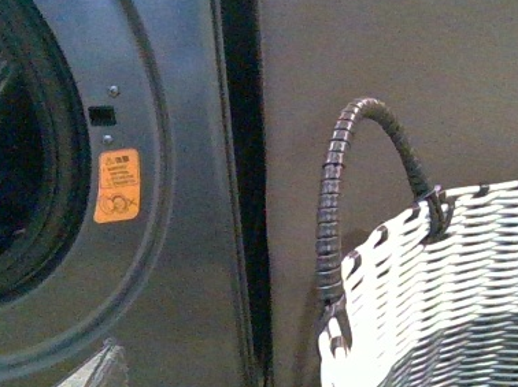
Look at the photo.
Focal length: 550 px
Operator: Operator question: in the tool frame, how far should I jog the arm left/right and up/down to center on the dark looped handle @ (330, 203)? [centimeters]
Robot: The alignment correction needed for the dark looped handle @ (330, 203) in the tool frame is 0.9 centimeters right and 4.2 centimeters down.
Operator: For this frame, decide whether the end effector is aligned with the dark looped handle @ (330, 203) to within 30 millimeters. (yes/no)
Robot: no
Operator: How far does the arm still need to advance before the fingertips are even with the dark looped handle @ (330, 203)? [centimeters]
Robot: 14.2 centimeters ahead.
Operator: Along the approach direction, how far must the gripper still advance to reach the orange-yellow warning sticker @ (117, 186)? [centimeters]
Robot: About 31.0 centimeters, forward only.
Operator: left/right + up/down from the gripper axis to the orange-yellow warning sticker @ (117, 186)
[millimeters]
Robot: The sideways and vertical offset from the gripper's axis to the orange-yellow warning sticker @ (117, 186) is 146 millimeters left and 115 millimeters down.
